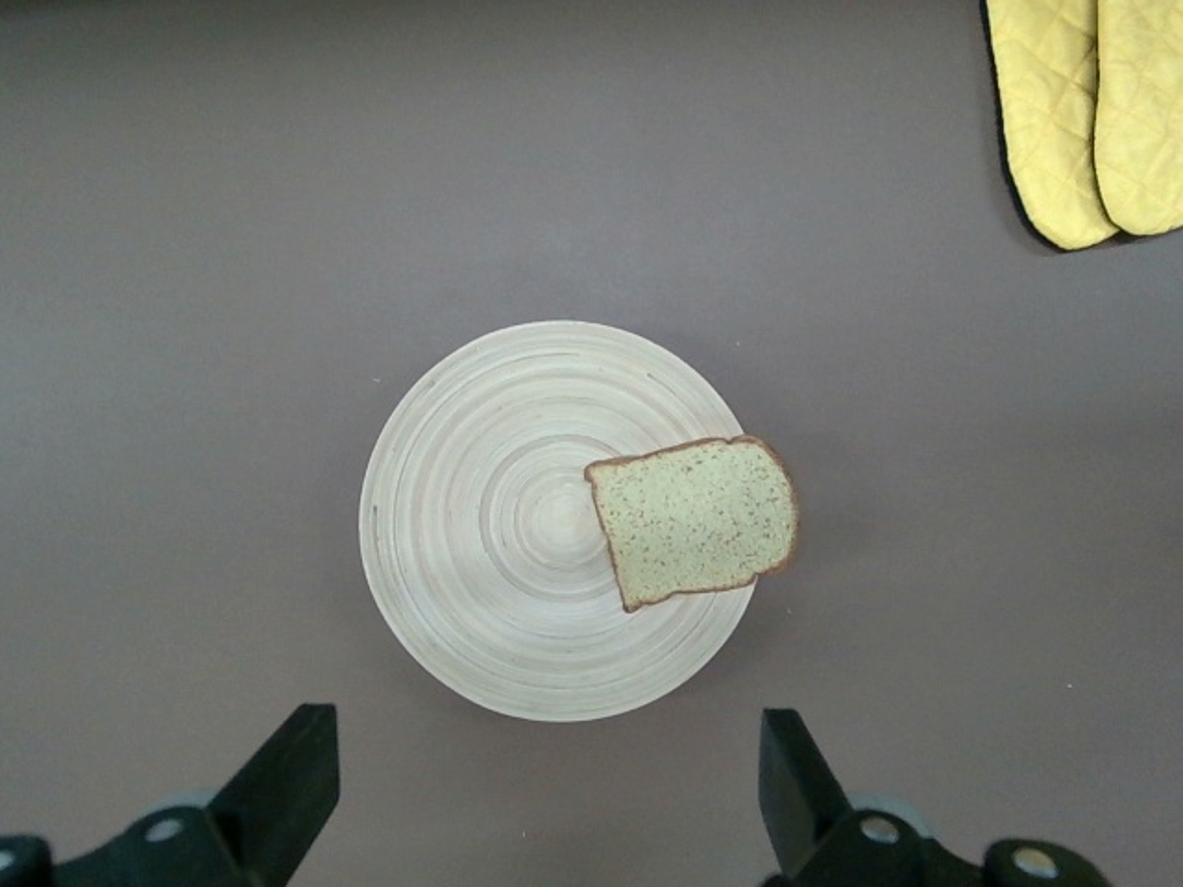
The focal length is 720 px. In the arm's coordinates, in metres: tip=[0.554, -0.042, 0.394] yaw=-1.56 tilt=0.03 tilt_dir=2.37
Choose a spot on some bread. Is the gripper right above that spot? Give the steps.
Bread: pixel (701, 520)
Spot straight below the gripper: (593, 481)
Error right in the image ≈ 0.077 m
Error up in the image ≈ -0.026 m
Image right, in the arm's axes = (cos(yaw), sin(yaw)) = (cos(-1.56), sin(-1.56)) = (0.011, -1.000)
Image up, in the arm's axes = (-sin(yaw), cos(yaw)) = (1.000, 0.011)
Move = error right × image right + error up × image up = 0.077 × (0.011, -1.000) + (-0.026) × (1.000, 0.011) = (-0.025, -0.077) m
Target = tip + move = (0.554, -0.042) + (-0.025, -0.077) = (0.529, -0.119) m
Length of the move = √((-0.025)² + (-0.077)²) = 0.081 m
Lined up (within 0.02 m)? 0.081 ≥ 0.02, so no
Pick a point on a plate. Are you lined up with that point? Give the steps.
Plate: pixel (490, 536)
Spot straight below the gripper: (593, 481)
Error right in the image ≈ -0.080 m
Error up in the image ≈ -0.043 m
Image right, in the arm's axes = (cos(yaw), sin(yaw)) = (cos(-1.56), sin(-1.56)) = (0.011, -1.000)
Image up, in the arm's axes = (-sin(yaw), cos(yaw)) = (1.000, 0.011)
Move = error right × image right + error up × image up = -0.080 × (0.011, -1.000) + (-0.043) × (1.000, 0.011) = (-0.044, 0.080) m
Target = tip + move = (0.554, -0.042) + (-0.044, 0.080) = (0.510, 0.038) m
Length of the move = √((-0.044)² + 0.080²) = 0.091 m
Lined up (within 0.02 m)? 0.091 ≥ 0.02, so no
